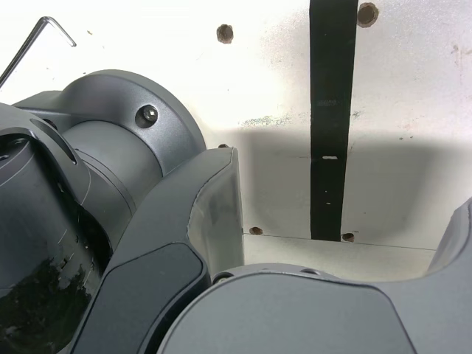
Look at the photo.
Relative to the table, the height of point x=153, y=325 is 125 millimeters.
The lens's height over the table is 150 millimeters.
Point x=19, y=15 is 0 millimeters above the table.
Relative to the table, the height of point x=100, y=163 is 54 millimeters.
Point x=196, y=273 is 113 millimeters above the table.
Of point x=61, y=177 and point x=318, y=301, point x=61, y=177 is lower.
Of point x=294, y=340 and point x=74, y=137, point x=294, y=340 is higher.
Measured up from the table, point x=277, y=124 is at 0 millimeters.
